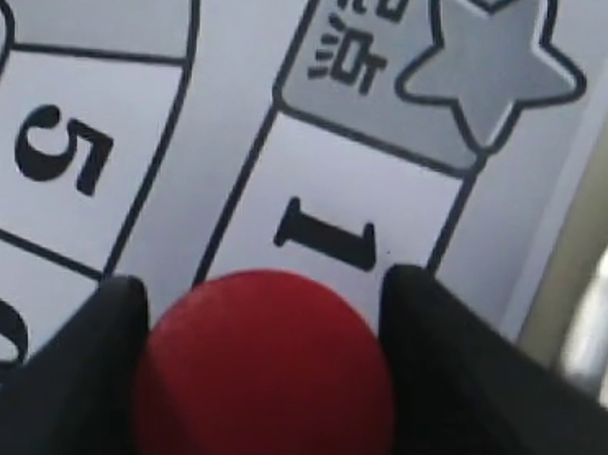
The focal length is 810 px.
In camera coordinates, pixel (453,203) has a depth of 7.1 in.
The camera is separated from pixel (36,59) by 7.4 in.
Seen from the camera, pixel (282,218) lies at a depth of 7.2 in.
